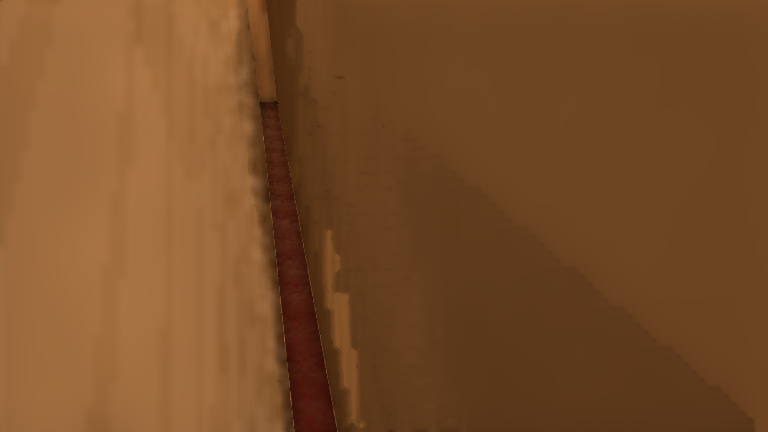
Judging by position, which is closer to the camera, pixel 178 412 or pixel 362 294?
pixel 178 412

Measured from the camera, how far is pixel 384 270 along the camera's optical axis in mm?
417

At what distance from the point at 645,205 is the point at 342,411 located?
1.000 meters

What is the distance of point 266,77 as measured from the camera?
301.1 centimetres

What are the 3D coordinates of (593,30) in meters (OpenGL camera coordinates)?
(0.048, 0.043, -0.123)

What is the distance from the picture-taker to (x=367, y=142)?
42.2 centimetres

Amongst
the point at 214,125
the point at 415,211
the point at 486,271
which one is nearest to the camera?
the point at 486,271

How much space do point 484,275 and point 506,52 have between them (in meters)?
0.085

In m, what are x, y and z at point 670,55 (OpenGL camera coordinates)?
(0.054, 0.030, -0.101)

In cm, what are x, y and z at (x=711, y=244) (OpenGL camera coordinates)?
(5.9, -0.5, -9.7)

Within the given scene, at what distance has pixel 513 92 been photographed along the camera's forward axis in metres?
0.166

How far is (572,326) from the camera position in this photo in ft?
0.486

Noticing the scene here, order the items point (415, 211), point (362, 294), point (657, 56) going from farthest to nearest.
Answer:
1. point (362, 294)
2. point (415, 211)
3. point (657, 56)

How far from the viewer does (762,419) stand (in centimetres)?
9.1

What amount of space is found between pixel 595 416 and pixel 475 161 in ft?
0.324

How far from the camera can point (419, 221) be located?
0.969 ft

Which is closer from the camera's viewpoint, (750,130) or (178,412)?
(750,130)

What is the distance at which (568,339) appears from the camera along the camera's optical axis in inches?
5.95

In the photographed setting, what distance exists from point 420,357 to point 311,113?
0.641 m

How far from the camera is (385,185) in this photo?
0.374 m

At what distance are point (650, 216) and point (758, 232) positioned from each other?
0.083 ft

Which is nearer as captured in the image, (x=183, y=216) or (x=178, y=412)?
(x=178, y=412)

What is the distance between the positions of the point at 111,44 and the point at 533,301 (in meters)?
0.135
